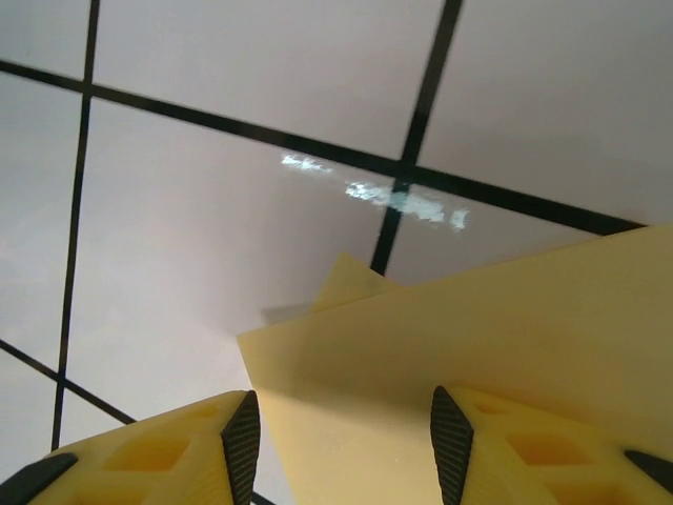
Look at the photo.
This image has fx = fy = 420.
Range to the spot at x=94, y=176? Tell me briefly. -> From the lens, the spot at x=94, y=176 is about 5.0 in away.
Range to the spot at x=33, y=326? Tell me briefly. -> From the lens, the spot at x=33, y=326 is about 5.9 in away.
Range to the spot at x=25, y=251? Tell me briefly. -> From the lens, the spot at x=25, y=251 is about 5.7 in away.
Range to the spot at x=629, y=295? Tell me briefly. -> From the lens, the spot at x=629, y=295 is about 3.0 in away.
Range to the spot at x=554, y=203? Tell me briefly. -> From the lens, the spot at x=554, y=203 is about 3.1 in away.
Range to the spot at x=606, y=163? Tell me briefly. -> From the lens, the spot at x=606, y=163 is about 3.0 in away.
